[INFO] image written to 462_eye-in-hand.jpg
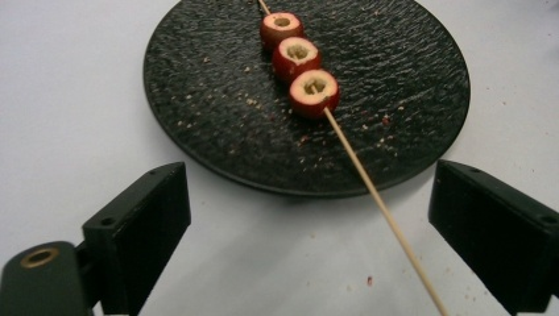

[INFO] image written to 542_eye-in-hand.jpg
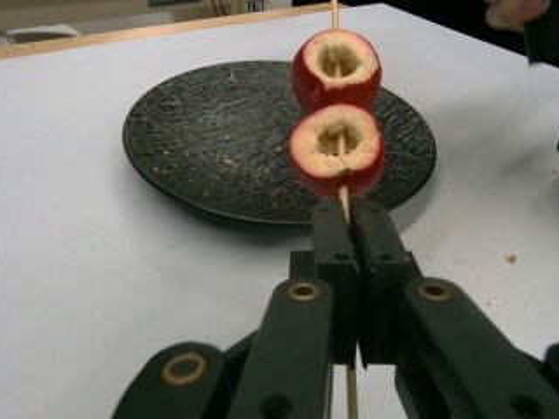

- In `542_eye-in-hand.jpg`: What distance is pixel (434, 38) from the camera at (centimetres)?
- about 49.9 centimeters
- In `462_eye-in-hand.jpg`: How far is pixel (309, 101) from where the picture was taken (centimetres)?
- about 16.5 centimeters
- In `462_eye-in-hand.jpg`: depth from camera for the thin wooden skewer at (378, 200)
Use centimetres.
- about 14.1 centimeters
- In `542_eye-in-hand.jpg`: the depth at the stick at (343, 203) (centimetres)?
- about 11.2 centimeters
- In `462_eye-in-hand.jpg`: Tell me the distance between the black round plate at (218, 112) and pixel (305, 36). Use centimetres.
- about 9.7 centimeters
